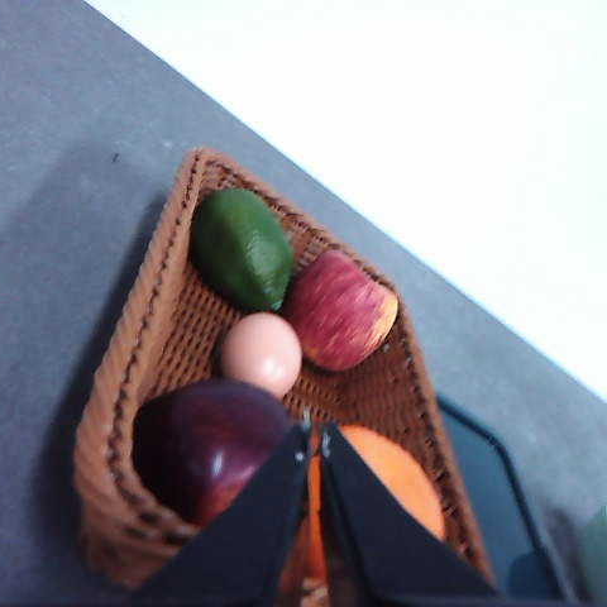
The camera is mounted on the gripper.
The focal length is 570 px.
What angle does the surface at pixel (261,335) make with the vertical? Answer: About 66 deg
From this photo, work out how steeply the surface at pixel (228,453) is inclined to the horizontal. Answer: About 27 deg
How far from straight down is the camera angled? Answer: About 65 deg
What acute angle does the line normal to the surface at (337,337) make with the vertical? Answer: About 78 deg
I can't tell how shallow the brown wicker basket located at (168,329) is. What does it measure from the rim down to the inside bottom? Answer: About 6 centimetres
